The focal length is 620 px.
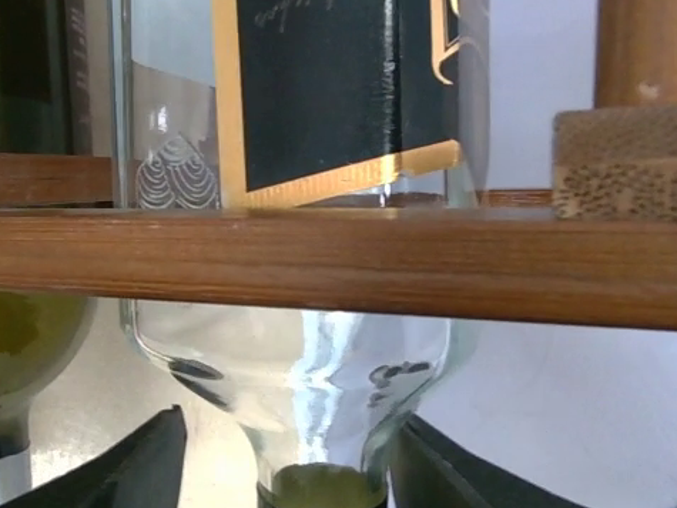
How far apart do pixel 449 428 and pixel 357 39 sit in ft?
0.77

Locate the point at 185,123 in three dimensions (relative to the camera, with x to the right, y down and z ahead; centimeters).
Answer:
(-2.4, -2.0, 9.4)

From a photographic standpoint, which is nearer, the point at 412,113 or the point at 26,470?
the point at 412,113

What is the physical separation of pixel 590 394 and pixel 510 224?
189 millimetres

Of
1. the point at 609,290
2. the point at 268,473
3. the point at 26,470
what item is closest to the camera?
the point at 609,290

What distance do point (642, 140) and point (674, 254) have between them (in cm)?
1.0

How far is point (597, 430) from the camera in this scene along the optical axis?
0.22 metres

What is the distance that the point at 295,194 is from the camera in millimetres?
80

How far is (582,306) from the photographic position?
0.178ft

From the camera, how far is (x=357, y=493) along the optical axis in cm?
10.2

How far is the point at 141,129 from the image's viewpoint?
0.10 meters

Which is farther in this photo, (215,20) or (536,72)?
(536,72)

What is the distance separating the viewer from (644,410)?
20.3cm

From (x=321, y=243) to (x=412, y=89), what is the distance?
1.16 inches

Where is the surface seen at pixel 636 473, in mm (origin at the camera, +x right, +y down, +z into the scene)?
(95, 70, 202)

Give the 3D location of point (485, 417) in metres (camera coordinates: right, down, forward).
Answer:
(0.061, 0.069, 0.264)

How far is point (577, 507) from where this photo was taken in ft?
0.27

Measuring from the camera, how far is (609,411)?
0.21 m

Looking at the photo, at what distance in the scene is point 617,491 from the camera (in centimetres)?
20.7

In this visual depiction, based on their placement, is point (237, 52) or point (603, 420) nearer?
point (237, 52)

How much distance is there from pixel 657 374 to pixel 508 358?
0.07 metres

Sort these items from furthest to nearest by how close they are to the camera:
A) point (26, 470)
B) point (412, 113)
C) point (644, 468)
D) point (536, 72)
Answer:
point (536, 72) > point (644, 468) > point (26, 470) > point (412, 113)
